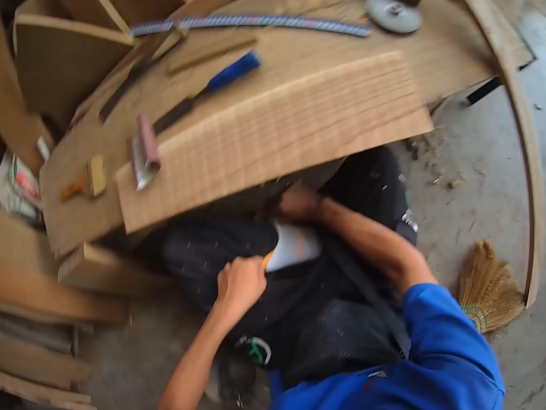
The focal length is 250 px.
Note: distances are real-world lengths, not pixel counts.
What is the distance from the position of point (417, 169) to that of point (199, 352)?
61.5cm

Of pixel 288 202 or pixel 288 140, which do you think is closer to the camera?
pixel 288 140

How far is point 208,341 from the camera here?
0.309 metres

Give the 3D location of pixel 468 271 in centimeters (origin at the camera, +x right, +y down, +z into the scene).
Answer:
(49.5, 17.3, 47.9)

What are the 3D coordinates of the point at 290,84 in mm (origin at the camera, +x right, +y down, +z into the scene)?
(25, -169, 326)

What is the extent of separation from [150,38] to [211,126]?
257 millimetres

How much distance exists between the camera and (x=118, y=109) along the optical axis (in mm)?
398

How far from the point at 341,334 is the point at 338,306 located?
4.9cm

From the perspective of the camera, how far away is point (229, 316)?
331mm

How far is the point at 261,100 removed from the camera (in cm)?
33.5

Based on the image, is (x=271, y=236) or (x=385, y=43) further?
(x=271, y=236)

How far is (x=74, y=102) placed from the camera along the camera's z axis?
52.6 cm

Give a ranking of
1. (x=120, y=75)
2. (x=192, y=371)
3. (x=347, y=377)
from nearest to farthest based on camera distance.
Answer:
(x=347, y=377), (x=192, y=371), (x=120, y=75)

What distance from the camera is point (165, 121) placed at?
36.9cm

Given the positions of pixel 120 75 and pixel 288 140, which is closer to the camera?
pixel 288 140

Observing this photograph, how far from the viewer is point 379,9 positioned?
0.957 ft

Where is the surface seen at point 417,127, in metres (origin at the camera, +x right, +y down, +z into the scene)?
(0.201, -0.107, 0.298)

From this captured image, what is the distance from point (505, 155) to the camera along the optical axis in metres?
0.465

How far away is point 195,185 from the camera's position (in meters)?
0.359

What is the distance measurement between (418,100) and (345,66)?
116 millimetres

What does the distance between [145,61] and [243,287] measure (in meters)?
0.425

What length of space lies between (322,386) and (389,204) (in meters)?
0.306

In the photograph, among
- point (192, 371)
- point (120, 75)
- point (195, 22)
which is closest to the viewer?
point (192, 371)
